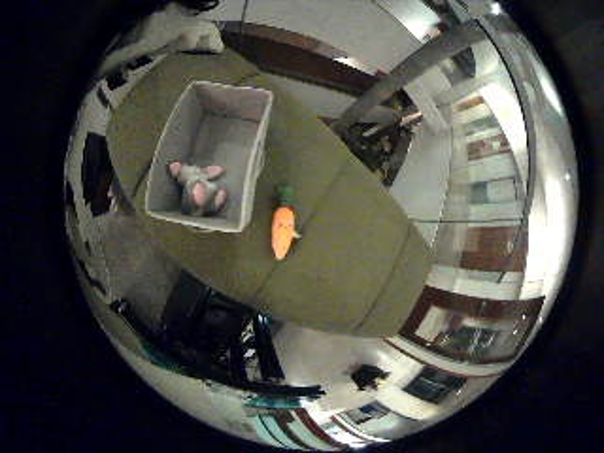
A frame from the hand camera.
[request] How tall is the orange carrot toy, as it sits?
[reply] approximately 64 mm
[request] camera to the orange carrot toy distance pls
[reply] approximately 387 mm
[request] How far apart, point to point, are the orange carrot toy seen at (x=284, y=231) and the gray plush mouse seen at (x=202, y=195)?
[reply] approximately 232 mm
